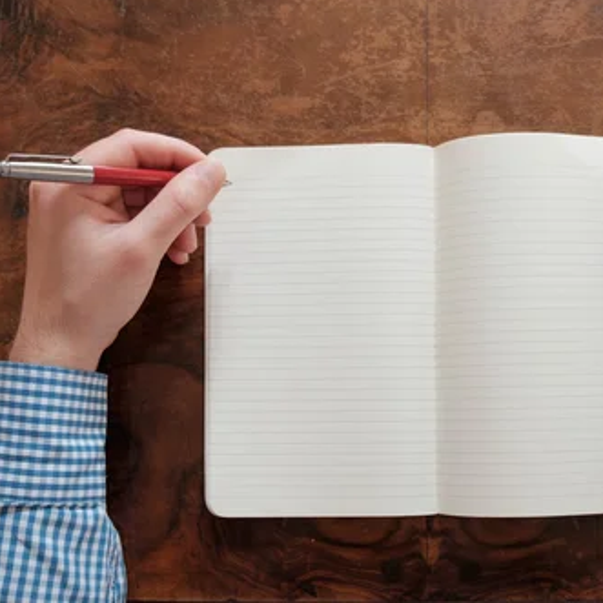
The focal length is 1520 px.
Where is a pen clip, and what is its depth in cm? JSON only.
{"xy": [42, 159], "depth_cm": 83.8}
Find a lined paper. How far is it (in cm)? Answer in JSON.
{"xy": [541, 325], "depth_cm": 82.5}
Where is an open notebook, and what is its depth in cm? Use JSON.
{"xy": [436, 330], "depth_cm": 84.8}
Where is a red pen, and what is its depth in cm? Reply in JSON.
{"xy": [73, 172], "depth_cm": 78.7}
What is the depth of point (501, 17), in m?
0.875
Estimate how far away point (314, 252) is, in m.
0.849
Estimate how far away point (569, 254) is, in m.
0.832
